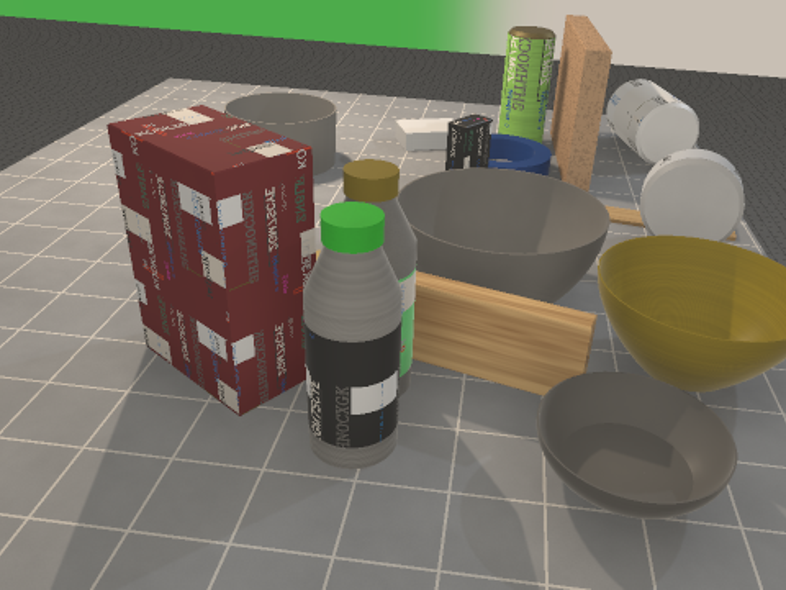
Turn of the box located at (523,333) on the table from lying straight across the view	25°
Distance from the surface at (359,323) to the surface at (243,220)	3.3 in
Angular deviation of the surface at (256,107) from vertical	2°
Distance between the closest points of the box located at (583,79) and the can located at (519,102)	0.6 in
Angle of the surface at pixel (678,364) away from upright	30°
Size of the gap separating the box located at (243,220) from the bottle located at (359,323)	1.4 in
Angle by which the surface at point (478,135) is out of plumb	0°
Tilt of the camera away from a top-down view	60°
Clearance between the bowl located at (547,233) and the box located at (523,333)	0.8 in
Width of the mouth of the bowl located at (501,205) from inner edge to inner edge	6.0 in
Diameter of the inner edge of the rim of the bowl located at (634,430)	4.0 in
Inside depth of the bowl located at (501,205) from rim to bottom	2.6 in
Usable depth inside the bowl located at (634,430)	1.0 in
